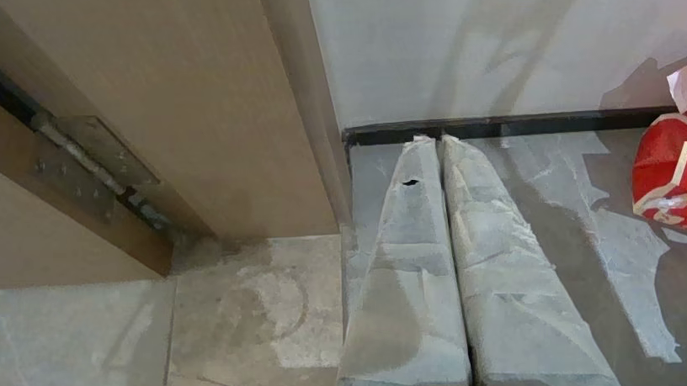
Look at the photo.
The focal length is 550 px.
**Roughly how far is point <471, 123> from point <350, 102> in the actual scene? Measure in cm.**
19.9 cm.

**What is the distance between the camera and point <350, 102>? Measure in cm.**
78.9 cm.

**How far away from the viewer does point <359, 268> sit? Measure in cm.**
80.7 cm.

**Compute the depth of point <246, 140> in camera coordinates. Measure in cm.**
55.9 cm.

**Point <471, 123> is how far from the camera? Measure in cm.**
84.5 cm.

**checking depth order, point <0, 144> or point <662, 188> nearer the camera?**
Point <0, 144>.

